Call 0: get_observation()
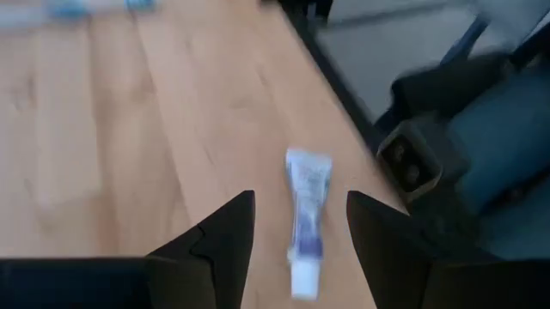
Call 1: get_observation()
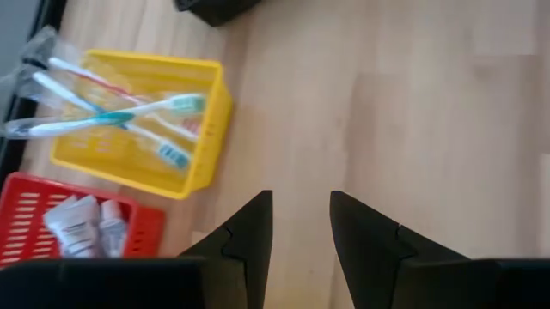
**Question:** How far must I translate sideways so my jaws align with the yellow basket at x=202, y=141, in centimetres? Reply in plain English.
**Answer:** Estimate: 6.9 centimeters to the left.

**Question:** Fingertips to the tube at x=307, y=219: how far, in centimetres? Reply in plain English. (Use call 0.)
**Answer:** Around 7.3 centimeters to the tube at x=307, y=219.

